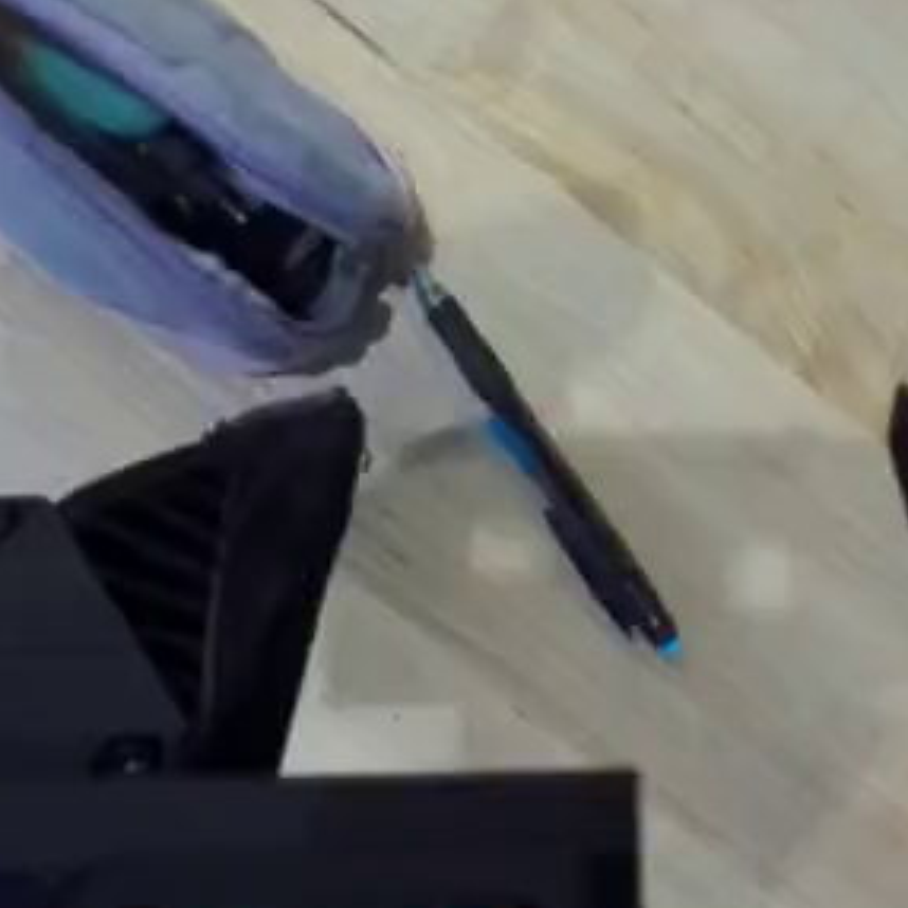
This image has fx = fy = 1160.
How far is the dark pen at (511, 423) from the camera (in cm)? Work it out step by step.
Actual span ≈ 14.4 cm
Edge pixels: (414, 277), (669, 660)
Span in pixels = √((669 − 414)² + (660 − 277)²) = 460 px
Distance from the camera = focal length × actual span / span in pixels = 1160 × 14.4 / 460 = 36.3 cm
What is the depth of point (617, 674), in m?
0.37
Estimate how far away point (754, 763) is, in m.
0.37
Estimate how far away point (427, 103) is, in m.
0.37
